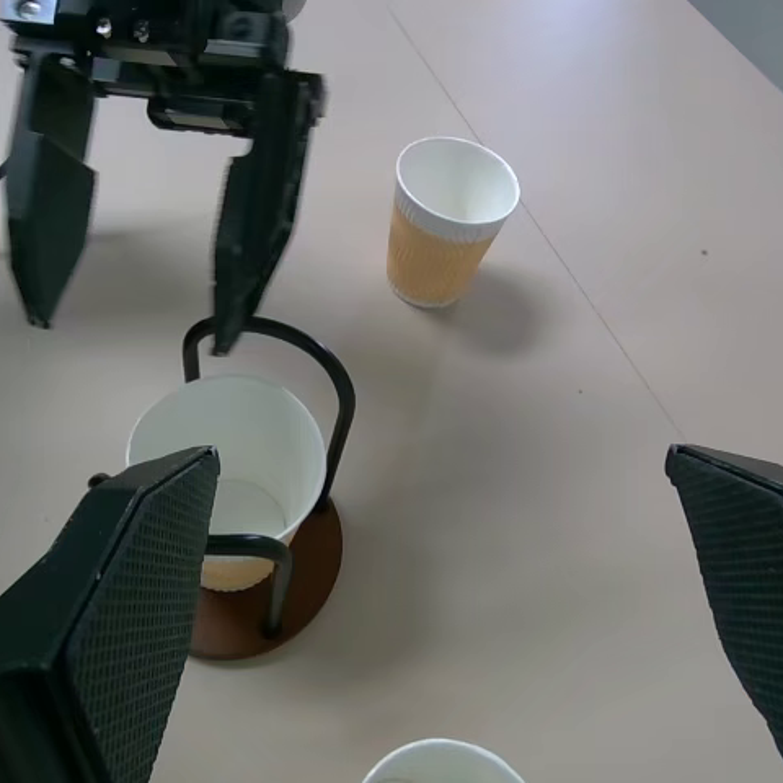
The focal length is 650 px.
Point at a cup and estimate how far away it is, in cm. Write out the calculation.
Location: (457, 191)
Endpoints: (445, 305), (462, 141)
Size in pixels = sqrt((462 - 445)^2 + (305 - 141)^2) = 165 px
Physical size: about 9.7 cm
Distance = focal length * physical size / size in pixels = 650 * 9.7 / 165 = 38.2 cm
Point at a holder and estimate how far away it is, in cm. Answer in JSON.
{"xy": [229, 635], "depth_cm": 28.2}
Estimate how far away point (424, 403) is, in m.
0.371
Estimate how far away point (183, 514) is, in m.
0.087
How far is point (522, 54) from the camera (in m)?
0.586
